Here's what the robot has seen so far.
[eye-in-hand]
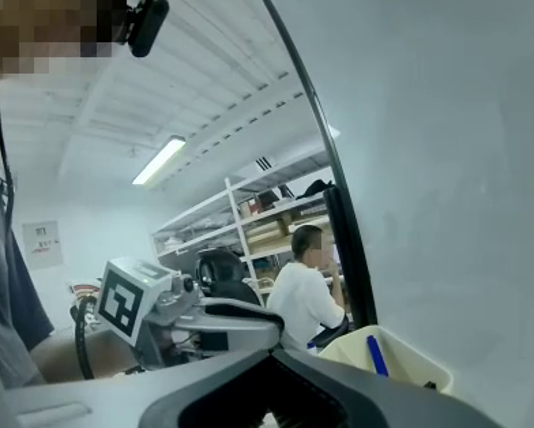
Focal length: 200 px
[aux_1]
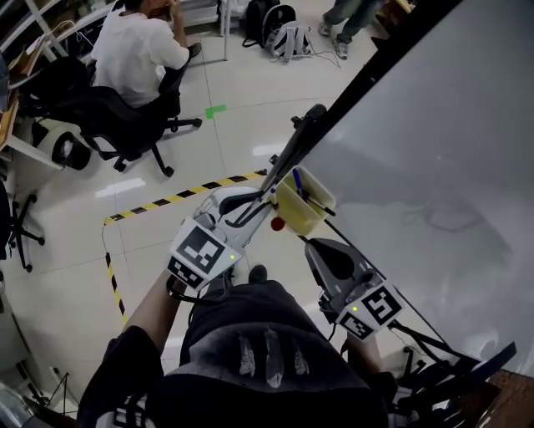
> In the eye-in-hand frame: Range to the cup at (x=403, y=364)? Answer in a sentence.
That's 0.14 meters.
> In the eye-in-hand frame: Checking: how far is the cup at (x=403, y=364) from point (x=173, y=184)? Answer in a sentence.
I'd say 4.00 meters.
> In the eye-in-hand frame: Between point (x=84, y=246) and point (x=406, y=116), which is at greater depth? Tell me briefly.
Probably point (x=84, y=246).
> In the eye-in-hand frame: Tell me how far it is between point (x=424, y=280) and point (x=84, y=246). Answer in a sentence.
That's roughly 3.24 meters.
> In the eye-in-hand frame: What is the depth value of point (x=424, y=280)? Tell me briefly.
Looks like 0.13 meters.
